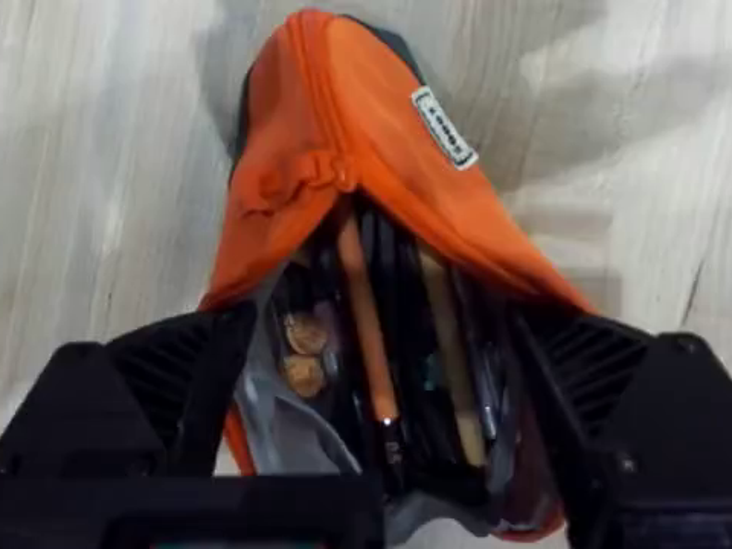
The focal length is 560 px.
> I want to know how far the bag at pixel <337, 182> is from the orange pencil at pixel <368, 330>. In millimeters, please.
62 millimeters
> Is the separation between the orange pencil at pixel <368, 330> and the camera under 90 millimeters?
no
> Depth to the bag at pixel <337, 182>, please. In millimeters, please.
186 millimeters
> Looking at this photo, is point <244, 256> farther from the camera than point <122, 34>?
no
